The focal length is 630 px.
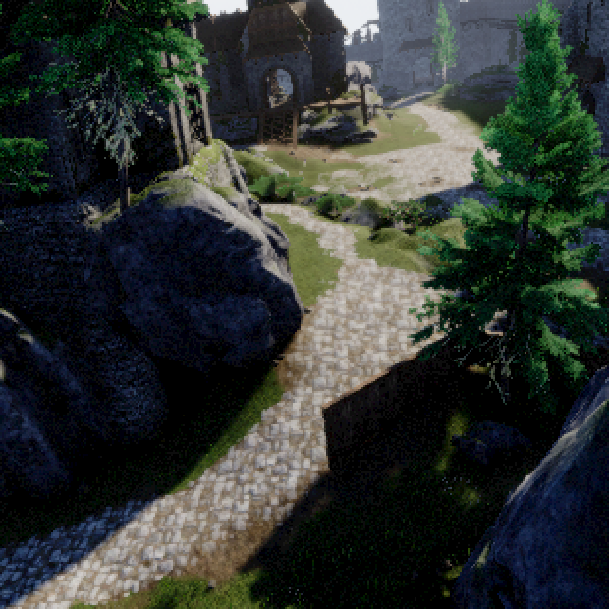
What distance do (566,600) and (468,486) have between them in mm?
6849

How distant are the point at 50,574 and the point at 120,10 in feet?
49.5

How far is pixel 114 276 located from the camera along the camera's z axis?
18620 mm

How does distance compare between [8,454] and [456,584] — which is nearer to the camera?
[456,584]

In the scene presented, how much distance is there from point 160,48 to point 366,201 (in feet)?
62.4

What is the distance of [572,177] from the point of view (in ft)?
56.0

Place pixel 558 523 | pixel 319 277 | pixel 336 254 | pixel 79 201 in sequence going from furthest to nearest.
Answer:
pixel 336 254, pixel 319 277, pixel 79 201, pixel 558 523

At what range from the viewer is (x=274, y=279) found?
20419 mm

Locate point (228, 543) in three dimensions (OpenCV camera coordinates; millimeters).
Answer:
(-2081, 6131, 16610)

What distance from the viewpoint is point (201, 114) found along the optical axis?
24963 millimetres

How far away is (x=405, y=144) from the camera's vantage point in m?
56.1

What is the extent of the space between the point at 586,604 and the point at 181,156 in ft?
58.1

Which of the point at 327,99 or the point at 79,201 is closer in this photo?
the point at 79,201

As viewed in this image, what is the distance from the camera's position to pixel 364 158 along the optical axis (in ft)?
174

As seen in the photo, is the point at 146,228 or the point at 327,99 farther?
the point at 327,99

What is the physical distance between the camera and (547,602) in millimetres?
11828

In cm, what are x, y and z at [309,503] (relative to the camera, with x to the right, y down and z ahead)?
(-3, 521, 1727)

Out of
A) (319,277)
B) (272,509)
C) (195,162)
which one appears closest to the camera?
(272,509)

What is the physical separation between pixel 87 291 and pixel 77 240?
1848mm

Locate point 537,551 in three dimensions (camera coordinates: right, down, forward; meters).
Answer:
(3.88, 4.23, 12.14)

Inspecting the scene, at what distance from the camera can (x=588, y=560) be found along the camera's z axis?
450 inches

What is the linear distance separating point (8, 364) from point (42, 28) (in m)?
10.0

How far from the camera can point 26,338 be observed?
1847 centimetres
